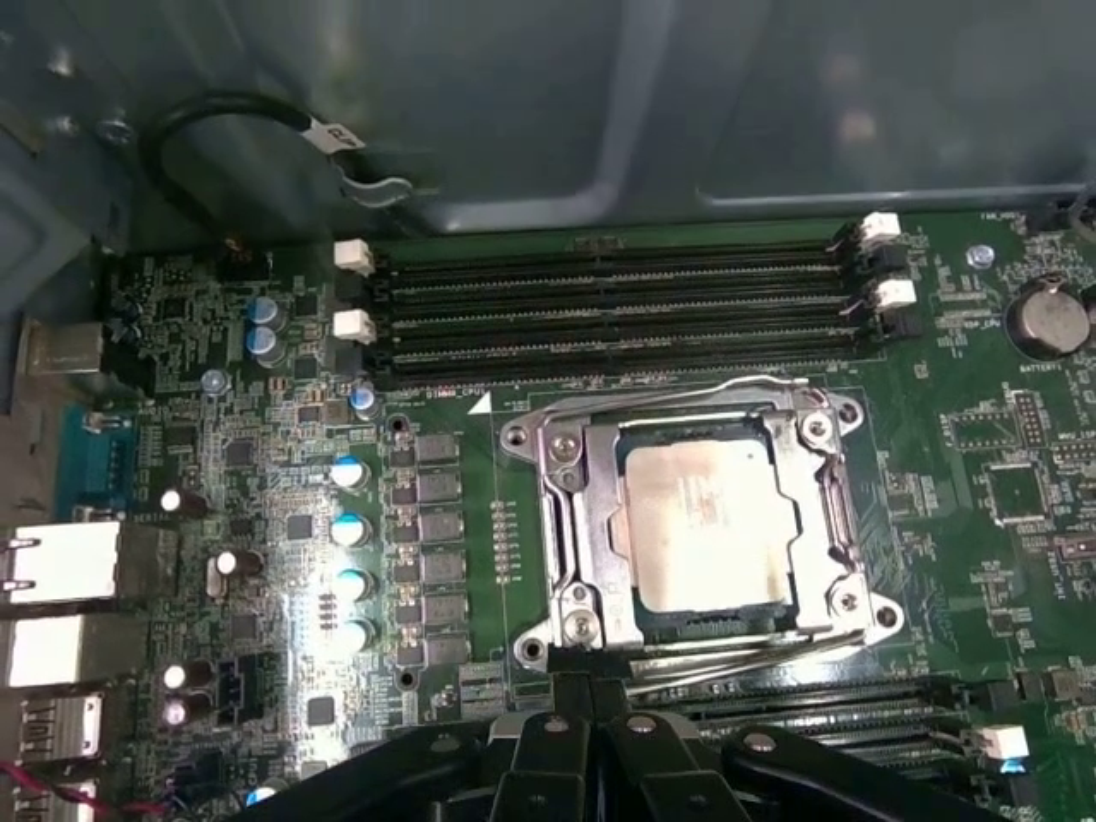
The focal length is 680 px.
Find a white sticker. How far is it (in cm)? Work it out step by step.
Location: (333, 137)
Edge pixels: (302, 134), (364, 143)
Span in pixels = sqrt((364 - 302)**2 + (143 - 134)**2) = 63 px
Real span ~ 1.4 cm
Distance = focal length * real span / span in pixels = 680 * 1.4 / 63 = 15.1 cm
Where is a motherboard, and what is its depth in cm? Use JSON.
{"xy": [413, 466], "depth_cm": 18.5}
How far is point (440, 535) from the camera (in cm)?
17.5
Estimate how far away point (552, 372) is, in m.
0.192
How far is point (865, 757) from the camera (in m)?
0.169
